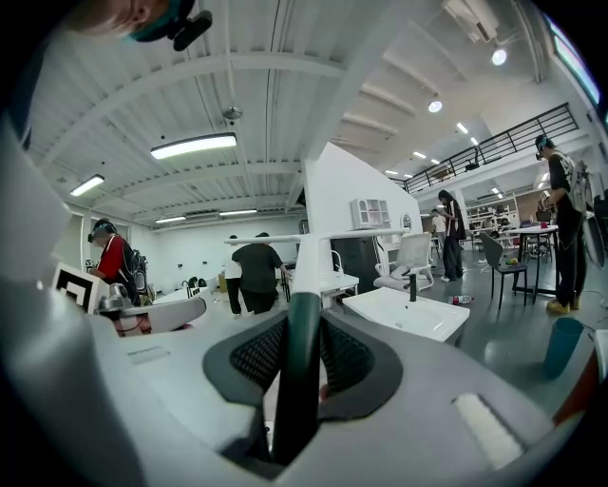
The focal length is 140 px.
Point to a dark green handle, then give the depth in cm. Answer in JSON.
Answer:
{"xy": [296, 372], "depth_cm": 6.7}

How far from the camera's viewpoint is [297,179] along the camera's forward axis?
288.4 centimetres

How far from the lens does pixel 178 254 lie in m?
4.066

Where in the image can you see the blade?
[313, 238]

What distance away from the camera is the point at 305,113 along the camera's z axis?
147.8 centimetres

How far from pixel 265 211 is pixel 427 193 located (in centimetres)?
668.0

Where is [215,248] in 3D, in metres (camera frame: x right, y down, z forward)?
(-3.215, 0.283, 4.464)

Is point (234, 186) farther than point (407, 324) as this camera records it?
Yes

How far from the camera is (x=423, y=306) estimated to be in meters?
0.656

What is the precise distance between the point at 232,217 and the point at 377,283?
15.773 feet

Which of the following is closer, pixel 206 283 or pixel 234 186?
pixel 234 186

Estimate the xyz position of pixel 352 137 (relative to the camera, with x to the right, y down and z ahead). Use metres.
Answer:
(2.242, -5.138, 6.073)

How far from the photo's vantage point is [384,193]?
11.966 feet

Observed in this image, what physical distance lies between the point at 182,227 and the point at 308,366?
6.127 meters

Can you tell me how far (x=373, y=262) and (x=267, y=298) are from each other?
159.7 cm

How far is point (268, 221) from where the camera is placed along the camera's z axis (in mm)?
4979

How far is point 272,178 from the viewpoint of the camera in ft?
10.344

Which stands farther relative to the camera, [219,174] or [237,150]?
[219,174]

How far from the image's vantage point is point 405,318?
0.666m
